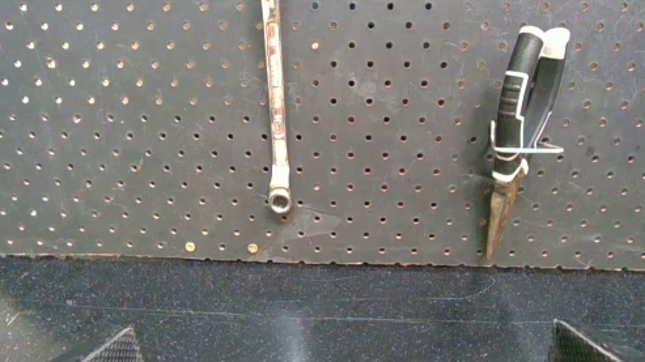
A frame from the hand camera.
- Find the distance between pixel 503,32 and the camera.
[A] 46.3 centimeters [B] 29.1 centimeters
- [B]
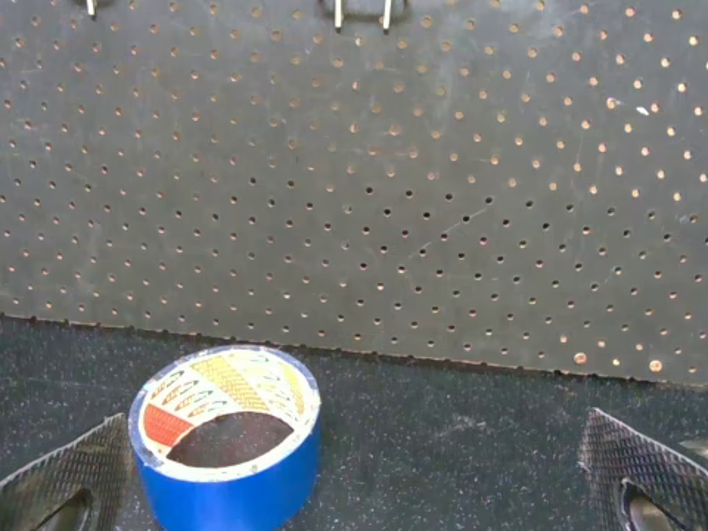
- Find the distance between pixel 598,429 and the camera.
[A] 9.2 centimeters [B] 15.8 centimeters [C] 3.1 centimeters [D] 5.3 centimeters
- [A]
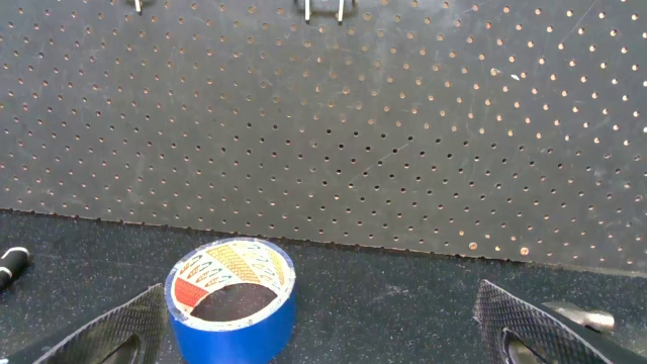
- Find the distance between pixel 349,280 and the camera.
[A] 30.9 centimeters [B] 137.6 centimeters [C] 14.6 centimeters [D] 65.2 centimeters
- [A]
